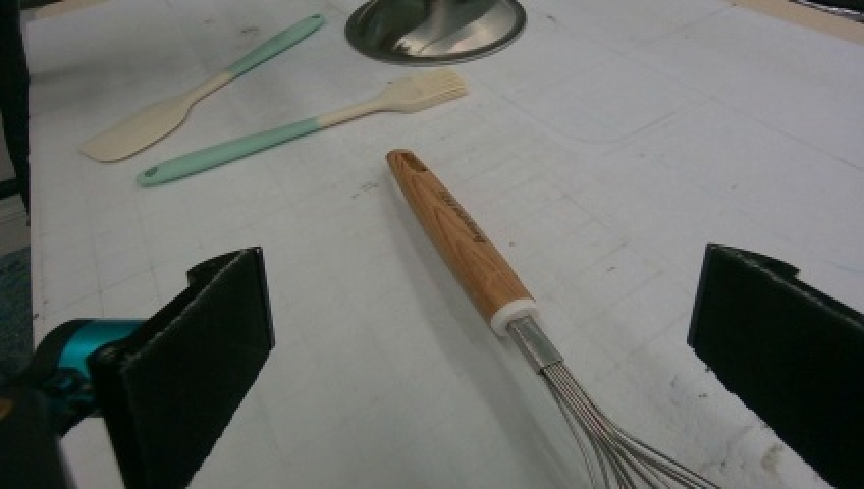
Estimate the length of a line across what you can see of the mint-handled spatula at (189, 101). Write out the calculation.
Real span ≈ 18.6 cm
Edges: (92, 157), (310, 34)
Span in pixels = √((310 − 92)² + (157 − 34)²) = 250 px
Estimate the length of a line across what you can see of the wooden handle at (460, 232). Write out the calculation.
Real span ≈ 1.8 cm
Edges: (439, 247), (474, 223)
Span in pixels = √((474 − 439)² + (247 − 223)²) = 42 px
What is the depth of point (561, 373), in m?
0.148
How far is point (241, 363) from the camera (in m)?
0.067
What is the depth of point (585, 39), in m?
0.328
